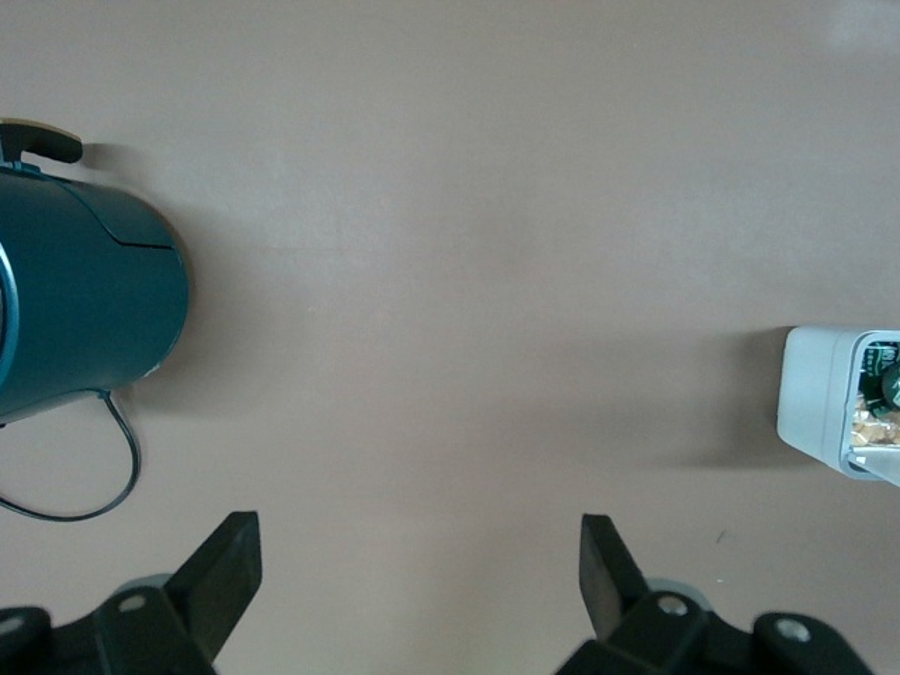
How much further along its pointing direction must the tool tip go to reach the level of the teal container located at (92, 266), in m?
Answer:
0.299
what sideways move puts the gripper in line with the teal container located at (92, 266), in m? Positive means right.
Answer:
-0.294
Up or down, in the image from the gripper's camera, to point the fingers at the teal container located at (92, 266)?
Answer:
up
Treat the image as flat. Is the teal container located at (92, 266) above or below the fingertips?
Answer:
above
